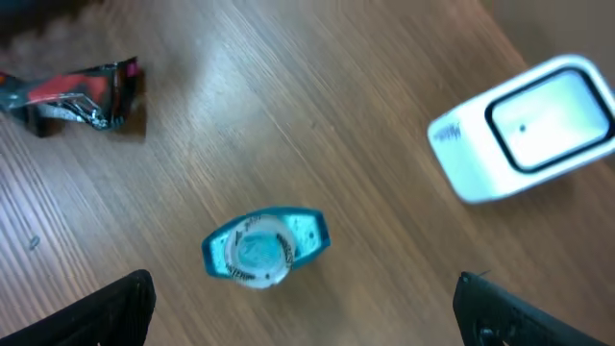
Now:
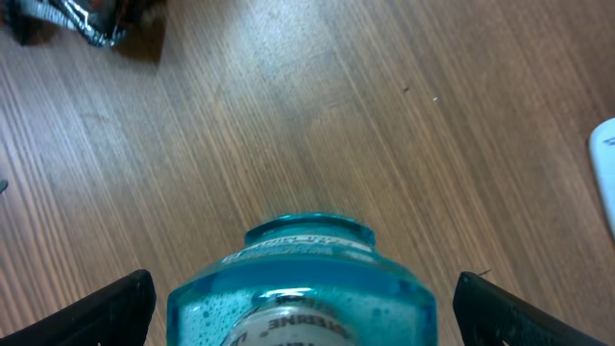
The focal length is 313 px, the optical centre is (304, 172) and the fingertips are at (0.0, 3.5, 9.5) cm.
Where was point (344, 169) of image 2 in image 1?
[284, 183]
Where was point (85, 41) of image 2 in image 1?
[91, 128]
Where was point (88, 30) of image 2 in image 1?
[95, 120]
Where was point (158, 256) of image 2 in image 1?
[164, 268]
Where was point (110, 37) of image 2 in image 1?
[110, 123]
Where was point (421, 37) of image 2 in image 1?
[316, 91]
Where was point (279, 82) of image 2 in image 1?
[230, 133]
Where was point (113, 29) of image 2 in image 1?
[111, 117]
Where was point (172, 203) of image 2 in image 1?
[169, 228]
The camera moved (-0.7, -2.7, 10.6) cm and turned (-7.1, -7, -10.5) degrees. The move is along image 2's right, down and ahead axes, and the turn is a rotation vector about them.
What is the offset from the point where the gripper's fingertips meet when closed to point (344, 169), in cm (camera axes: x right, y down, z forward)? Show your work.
In image 1: (284, 183)
Lens distortion: small
Without the rotation = (284, 183) rotated by (7.1, 7, 10.5) degrees = (324, 144)
Parallax in y = 144 - 169 = -25 px
Pixels from centre = 144 - 172 = -28 px
Depth = (focal length * move down - pixels from centre * move ahead) / parallax = (313 * (-2.7) - (-28) * 10.6) / (-25) = (-845.1 - (-296.8)) / (-25) = -548.3 / (-25) = 21.9 cm
Right of the camera = (x - centre x) * depth / focal length = (344 - 304) * 21.9 / 313 = 2.8 cm
Down from the camera = (y - centre y) * depth / focal length = (169 - 172) * 21.9 / 313 = -0.2 cm
Offset = (right, down, depth) - fingertips = (2.8, -0.2, 21.9) - (0.0, 3.5, 9.5) = (2.8, -3.7, 12.4) cm
If I closed now, would that point be between the fingertips? no
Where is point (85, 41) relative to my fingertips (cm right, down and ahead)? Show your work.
In image 1: (91, 128)
Lens distortion: small
Without the rotation = (91, 128) rotated by (7.1, 7, 10.5) degrees = (151, 59)
Parallax in x = 151 - 85 = 66 px
Pixels from centre = 151 - 304 = -153 px
Depth = (focal length * move right - pixels from centre * move ahead) / parallax = (313 * (-0.7) - (-153) * 10.6) / 66 = (-219.1 - (-1621.8)) / 66 = 1402.7 / 66 = 21.3 cm
Right of the camera: about -15.2 cm
Down from the camera: about -9.0 cm
Offset = (right, down, depth) - fingertips = (-15.2, -9.0, 21.3) - (0.0, 3.5, 9.5) = (-15.2, -12.5, 11.8) cm
If I closed now, would that point be between the fingertips? no
